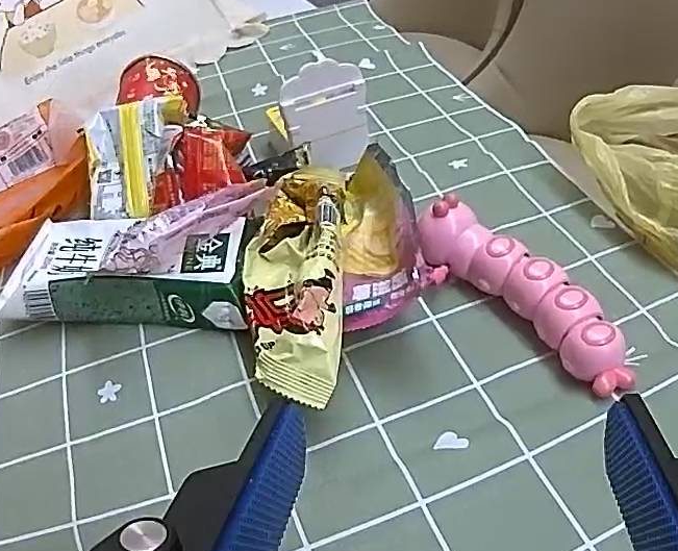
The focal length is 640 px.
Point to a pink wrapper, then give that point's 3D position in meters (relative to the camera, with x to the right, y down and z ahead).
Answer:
[375, 280], at (0.018, 0.003, 0.323)

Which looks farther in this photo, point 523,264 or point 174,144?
point 174,144

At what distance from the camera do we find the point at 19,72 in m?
0.531

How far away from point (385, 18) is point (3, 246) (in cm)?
132.7

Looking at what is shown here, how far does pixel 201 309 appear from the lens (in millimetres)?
341

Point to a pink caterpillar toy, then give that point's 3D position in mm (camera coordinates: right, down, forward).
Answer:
(527,280), at (94, 3, 312)

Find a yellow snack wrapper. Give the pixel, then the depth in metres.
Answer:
(301, 294), 0.294 metres

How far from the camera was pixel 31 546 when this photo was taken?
26.2 centimetres

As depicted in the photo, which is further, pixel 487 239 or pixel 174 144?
pixel 174 144

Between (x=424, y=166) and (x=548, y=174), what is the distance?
86 mm

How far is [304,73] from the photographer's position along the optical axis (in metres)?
0.404

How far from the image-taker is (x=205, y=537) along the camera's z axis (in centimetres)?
8.4

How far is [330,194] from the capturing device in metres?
0.352

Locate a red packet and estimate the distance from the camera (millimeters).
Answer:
[207, 165], 388 millimeters

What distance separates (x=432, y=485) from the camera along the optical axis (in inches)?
10.33

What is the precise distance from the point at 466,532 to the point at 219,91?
461 mm

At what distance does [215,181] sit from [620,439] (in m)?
0.324

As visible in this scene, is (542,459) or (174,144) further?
(174,144)

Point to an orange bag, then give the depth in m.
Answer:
(9, 195), 0.436 m

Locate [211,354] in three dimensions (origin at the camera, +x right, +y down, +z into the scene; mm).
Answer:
(-68, 42, 338)

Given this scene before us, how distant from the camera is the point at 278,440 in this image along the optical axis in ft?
0.364

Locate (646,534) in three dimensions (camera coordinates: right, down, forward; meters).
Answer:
(0.047, 0.042, 0.088)
